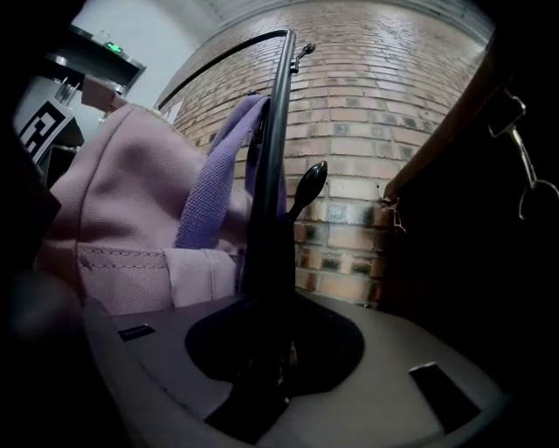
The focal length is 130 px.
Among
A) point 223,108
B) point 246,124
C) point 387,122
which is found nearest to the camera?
point 246,124

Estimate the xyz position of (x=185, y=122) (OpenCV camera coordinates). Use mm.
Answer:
(-603, -645, 604)

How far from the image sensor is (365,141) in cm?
29.5

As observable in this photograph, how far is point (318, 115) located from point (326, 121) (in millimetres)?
37

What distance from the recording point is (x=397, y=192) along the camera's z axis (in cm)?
15.9

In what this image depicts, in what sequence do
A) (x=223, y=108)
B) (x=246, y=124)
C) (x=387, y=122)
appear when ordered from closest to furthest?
1. (x=246, y=124)
2. (x=387, y=122)
3. (x=223, y=108)

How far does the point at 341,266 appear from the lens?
30.6cm

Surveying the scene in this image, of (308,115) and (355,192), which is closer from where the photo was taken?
(355,192)

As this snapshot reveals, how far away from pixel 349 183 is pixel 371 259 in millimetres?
198

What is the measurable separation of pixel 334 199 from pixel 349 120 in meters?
0.257

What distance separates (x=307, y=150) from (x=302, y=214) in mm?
186

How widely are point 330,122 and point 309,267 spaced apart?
428 mm

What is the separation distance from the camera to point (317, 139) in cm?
34.0

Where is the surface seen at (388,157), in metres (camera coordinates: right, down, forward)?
(0.287, -0.177, 0.275)

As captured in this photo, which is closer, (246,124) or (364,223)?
(246,124)

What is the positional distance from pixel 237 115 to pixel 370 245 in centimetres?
36.1

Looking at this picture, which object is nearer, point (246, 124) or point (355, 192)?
point (246, 124)

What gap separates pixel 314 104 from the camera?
346mm

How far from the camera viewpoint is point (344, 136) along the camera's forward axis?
1.033ft

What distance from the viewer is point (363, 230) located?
0.293 metres

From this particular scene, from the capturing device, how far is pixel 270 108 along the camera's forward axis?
0.128m

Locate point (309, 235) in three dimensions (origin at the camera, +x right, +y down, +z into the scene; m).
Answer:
(0.074, 0.030, 0.336)

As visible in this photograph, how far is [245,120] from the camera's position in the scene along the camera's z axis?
0.122 metres
